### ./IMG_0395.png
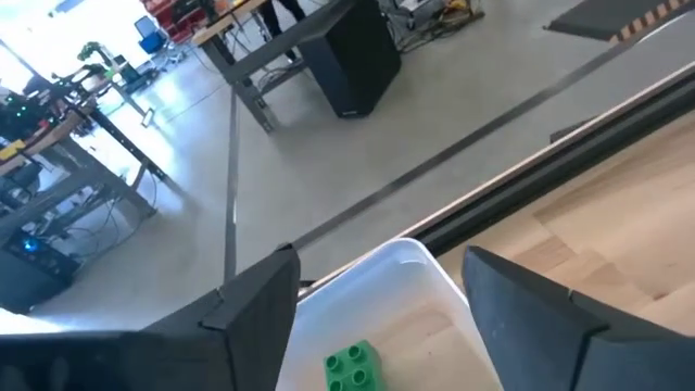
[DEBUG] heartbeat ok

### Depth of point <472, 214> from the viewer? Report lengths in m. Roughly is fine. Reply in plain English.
From the viewpoint of this photo, point <472, 214> is 0.27 m away.

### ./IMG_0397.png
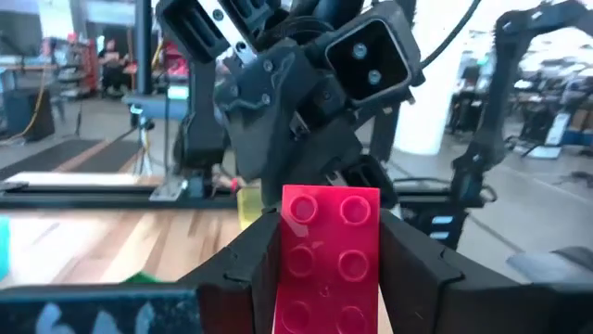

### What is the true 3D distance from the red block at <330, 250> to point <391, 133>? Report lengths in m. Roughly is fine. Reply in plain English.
The distance separating the red block at <330, 250> and point <391, 133> is roughly 0.54 m.

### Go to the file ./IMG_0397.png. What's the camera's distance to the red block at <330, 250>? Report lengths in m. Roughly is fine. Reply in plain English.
Seen from the camera, the red block at <330, 250> lies at a depth of 0.10 m.

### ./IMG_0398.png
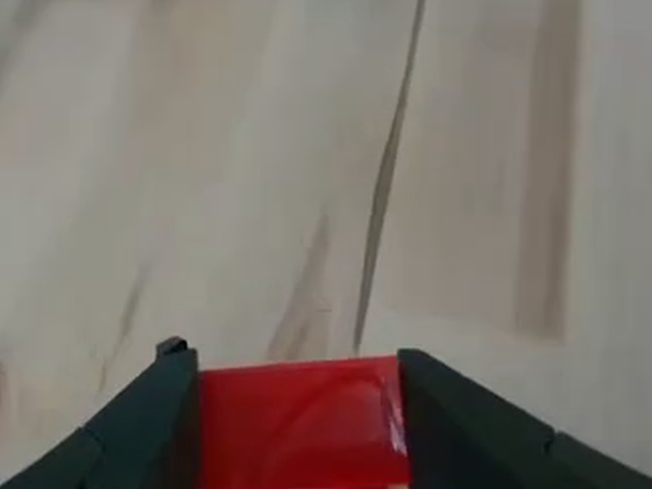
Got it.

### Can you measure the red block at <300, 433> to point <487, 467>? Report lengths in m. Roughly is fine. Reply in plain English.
Going straight from the red block at <300, 433> to point <487, 467> covers 0.03 m.

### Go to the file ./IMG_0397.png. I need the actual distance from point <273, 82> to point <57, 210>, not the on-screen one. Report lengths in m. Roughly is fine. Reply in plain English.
Straight-line distance, point <273, 82> to point <57, 210>: 0.56 m.

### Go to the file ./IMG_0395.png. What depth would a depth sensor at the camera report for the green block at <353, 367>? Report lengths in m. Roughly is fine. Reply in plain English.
The z-distance from the camera to the green block at <353, 367> is 0.22 m.

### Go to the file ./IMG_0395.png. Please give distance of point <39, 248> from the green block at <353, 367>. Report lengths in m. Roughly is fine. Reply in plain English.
Measured point to point, point <39, 248> and the green block at <353, 367> are 3.11 m apart.

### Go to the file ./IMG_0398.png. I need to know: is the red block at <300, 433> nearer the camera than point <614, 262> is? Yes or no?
yes

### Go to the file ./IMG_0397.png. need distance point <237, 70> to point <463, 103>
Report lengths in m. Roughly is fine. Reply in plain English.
Point <463, 103> lies at a distance from point <237, 70> of about 5.31 m.

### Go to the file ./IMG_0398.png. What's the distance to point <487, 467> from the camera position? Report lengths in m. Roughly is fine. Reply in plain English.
The camera sees point <487, 467> at a depth of 0.07 m.

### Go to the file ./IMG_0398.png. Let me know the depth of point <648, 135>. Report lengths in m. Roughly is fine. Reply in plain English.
Measured from the camera, point <648, 135> is 0.18 m away.

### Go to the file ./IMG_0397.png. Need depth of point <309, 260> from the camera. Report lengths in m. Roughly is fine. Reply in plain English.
The distance from the camera to point <309, 260> is 0.10 m.

